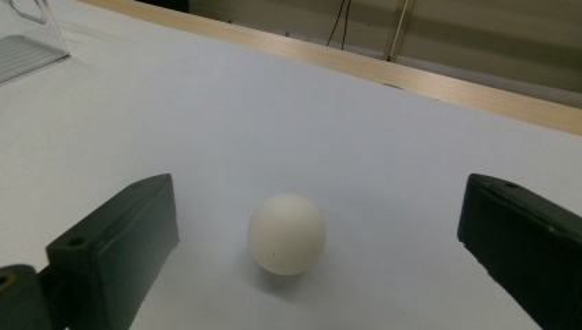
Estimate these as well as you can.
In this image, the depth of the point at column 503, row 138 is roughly 25.5 cm.
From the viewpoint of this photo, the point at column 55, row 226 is 17.3 cm away.
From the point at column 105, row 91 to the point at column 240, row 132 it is 14.2 cm.
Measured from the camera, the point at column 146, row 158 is 21.6 cm away.
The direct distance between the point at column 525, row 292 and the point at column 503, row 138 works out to 23.1 cm.
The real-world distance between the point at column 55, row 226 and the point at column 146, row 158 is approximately 6.7 cm.
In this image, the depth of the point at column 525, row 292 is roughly 7.0 cm.
